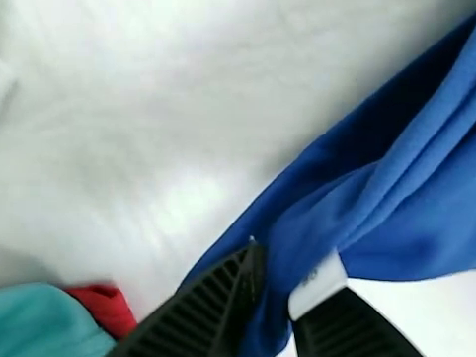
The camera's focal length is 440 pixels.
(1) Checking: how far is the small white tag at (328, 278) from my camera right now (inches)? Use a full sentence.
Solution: From the lens, the small white tag at (328, 278) is about 4.2 inches away.
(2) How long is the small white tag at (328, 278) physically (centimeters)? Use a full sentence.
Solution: The maximum extent of the small white tag at (328, 278) is roughly 1.8 centimeters.
